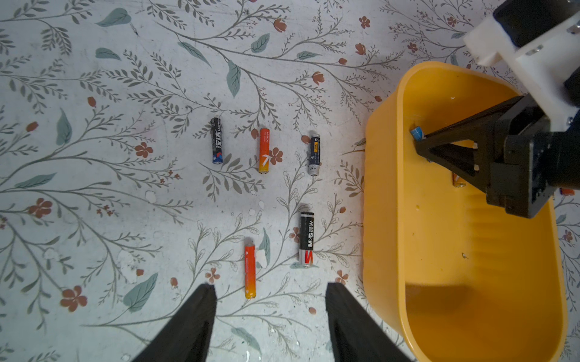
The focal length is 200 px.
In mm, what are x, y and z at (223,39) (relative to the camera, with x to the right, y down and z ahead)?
(-58, -146, 227)

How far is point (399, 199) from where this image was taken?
0.156 m

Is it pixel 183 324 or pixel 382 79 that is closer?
pixel 183 324

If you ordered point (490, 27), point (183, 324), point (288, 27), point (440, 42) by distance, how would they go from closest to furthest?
point (183, 324)
point (490, 27)
point (288, 27)
point (440, 42)

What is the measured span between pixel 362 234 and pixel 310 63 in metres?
0.195

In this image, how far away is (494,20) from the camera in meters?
0.137

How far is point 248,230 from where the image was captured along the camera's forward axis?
0.656 ft

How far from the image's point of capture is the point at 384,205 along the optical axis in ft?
0.587

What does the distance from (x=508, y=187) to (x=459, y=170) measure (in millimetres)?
47

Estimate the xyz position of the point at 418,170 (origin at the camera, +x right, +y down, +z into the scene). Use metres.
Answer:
(0.168, -0.009, 0.238)

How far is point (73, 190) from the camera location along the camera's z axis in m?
0.178

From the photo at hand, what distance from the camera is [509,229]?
0.208 m

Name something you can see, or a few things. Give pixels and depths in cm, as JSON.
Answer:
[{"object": "yellow box", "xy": [365, 219], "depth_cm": 21.2}]

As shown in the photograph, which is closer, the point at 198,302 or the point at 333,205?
the point at 198,302

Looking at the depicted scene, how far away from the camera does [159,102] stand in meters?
0.203

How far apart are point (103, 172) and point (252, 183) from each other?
134 millimetres

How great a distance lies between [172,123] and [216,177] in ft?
0.219

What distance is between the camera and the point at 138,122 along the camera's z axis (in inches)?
7.74
